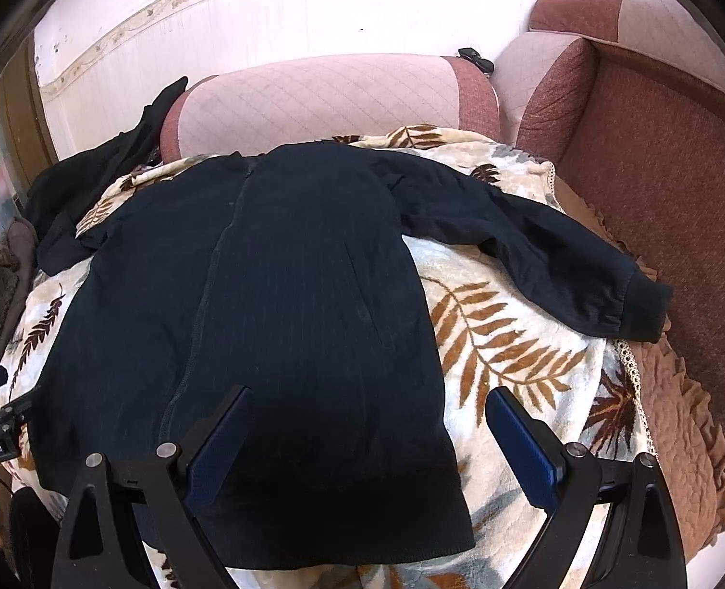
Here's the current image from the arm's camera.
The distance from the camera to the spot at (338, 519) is 13.3 centimetres.
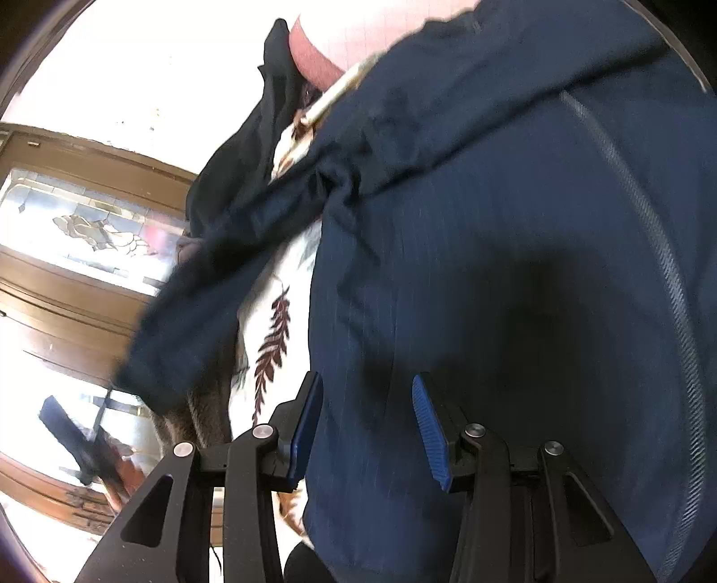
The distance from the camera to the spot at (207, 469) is 6.1 centimetres.
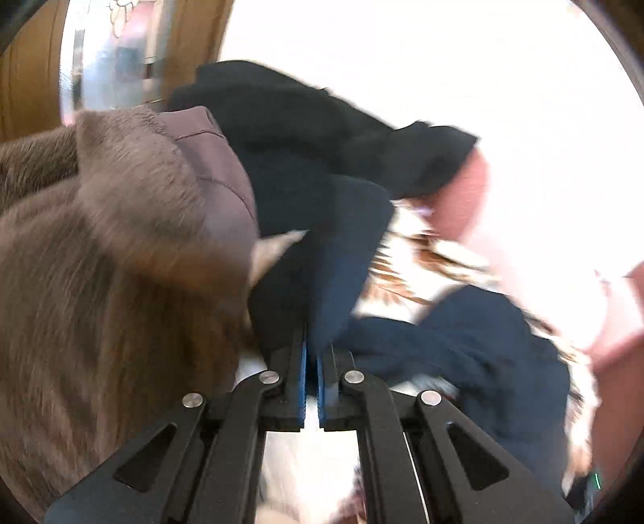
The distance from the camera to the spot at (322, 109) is 36.2 centimetres.
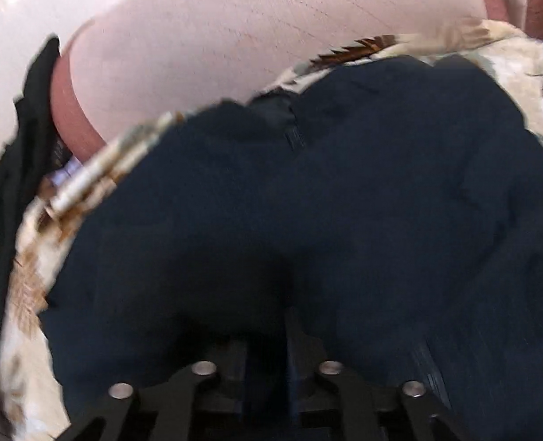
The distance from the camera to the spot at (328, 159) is 18.3 centimetres.
